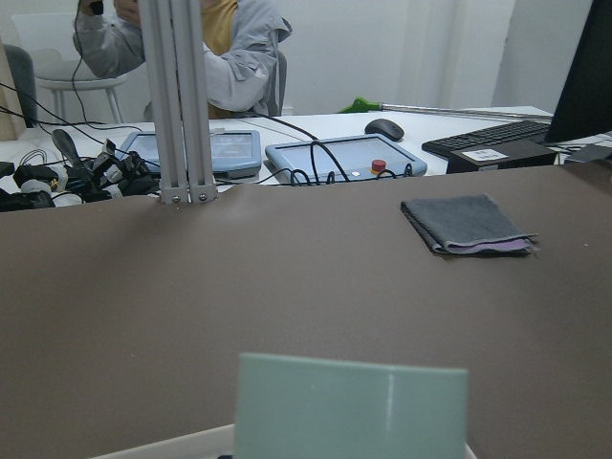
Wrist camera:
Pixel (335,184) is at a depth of 26in.
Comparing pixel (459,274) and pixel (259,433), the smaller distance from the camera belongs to pixel (259,433).
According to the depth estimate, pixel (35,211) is 21in from the camera.
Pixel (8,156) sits 38in from the camera.
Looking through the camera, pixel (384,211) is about 23in away.
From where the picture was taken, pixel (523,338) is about 15in away.
